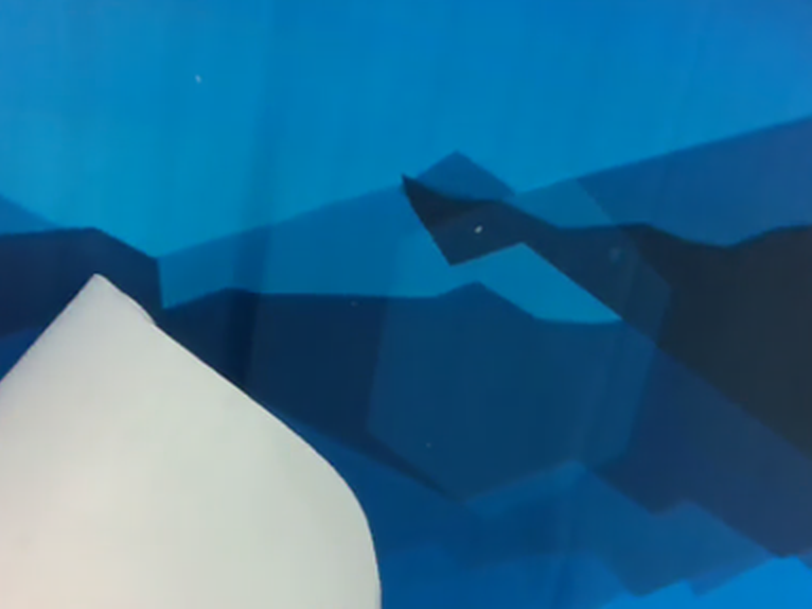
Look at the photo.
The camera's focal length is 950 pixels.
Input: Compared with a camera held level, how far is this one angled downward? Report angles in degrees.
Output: 63
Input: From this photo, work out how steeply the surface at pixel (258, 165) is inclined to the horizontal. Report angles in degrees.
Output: 0
